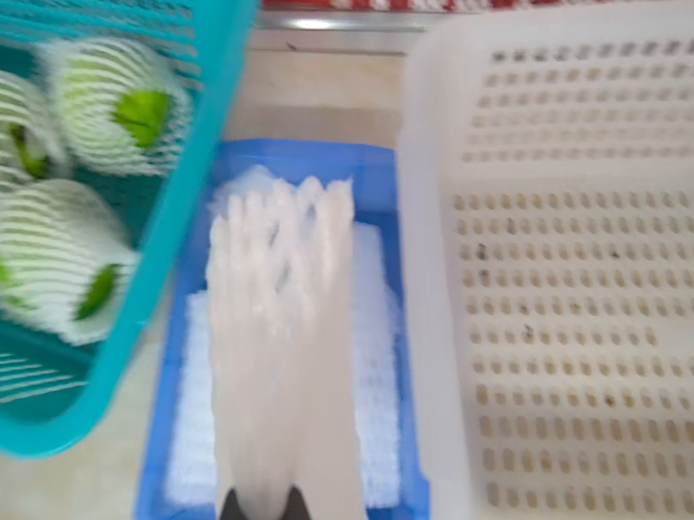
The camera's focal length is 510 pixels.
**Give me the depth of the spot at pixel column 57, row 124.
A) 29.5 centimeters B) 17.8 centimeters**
A

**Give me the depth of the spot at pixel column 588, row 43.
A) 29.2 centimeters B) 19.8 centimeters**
A

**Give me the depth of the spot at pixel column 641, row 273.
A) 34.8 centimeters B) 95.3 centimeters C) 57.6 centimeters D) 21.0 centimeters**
A

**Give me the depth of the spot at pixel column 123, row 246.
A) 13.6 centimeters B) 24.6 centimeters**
B

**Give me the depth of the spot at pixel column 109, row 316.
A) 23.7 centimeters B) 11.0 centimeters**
A

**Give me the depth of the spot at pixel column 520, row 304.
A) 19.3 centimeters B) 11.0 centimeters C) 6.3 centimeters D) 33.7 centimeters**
D

